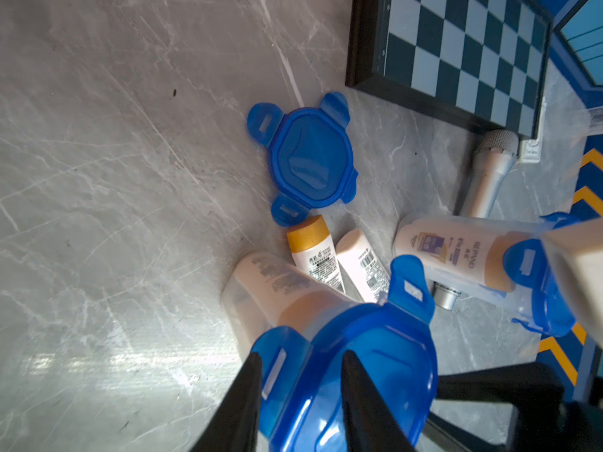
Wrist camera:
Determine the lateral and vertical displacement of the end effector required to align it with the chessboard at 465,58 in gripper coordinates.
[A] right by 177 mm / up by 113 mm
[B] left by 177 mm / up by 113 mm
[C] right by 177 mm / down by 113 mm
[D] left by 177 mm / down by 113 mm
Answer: [A] right by 177 mm / up by 113 mm
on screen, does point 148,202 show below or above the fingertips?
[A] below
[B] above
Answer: [B] above
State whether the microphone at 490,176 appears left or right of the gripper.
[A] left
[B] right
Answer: [B] right
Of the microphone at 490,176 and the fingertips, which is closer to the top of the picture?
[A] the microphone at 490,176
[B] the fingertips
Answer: [A] the microphone at 490,176
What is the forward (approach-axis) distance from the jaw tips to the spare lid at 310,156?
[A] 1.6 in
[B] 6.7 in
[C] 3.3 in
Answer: [B] 6.7 in
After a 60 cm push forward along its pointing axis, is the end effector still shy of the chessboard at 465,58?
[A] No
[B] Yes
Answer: [A] No
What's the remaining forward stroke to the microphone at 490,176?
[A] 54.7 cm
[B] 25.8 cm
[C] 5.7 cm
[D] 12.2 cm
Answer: [B] 25.8 cm
